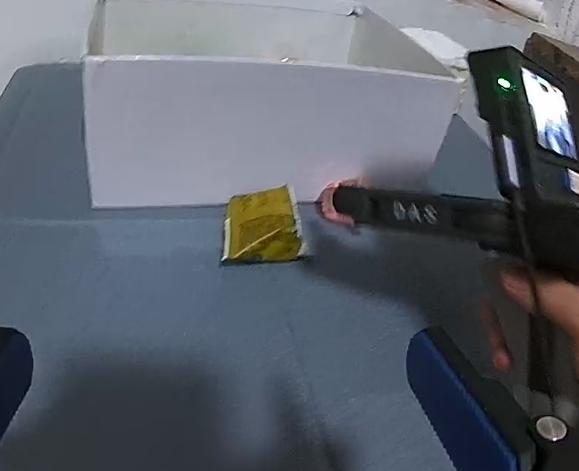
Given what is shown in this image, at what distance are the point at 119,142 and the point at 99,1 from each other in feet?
0.542

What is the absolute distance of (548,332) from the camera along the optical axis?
203 millimetres

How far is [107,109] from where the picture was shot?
0.853 feet

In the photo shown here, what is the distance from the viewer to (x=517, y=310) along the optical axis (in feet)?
0.761

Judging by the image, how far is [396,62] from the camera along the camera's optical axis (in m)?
0.412

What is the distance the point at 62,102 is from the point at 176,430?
1.165ft

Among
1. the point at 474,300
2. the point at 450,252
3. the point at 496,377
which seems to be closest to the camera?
the point at 496,377

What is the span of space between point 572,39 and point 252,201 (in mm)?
824

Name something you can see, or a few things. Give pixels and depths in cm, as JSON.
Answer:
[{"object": "white box", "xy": [268, 130], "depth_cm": 30.6}, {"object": "yellow packet", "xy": [263, 223], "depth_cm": 29.8}, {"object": "blue-grey desk", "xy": [97, 352], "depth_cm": 23.1}]

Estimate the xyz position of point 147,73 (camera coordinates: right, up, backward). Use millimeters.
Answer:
(-84, 96, -251)

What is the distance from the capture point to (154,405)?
0.714 ft

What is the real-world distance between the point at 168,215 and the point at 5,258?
12.1cm

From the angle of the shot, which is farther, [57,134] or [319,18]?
[319,18]

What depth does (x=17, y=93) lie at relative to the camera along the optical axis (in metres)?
0.414

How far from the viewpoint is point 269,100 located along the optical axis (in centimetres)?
29.0

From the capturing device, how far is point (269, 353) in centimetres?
25.9

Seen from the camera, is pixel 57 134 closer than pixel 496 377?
No

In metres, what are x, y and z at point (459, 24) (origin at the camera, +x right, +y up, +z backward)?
(0.286, 0.331, -0.649)
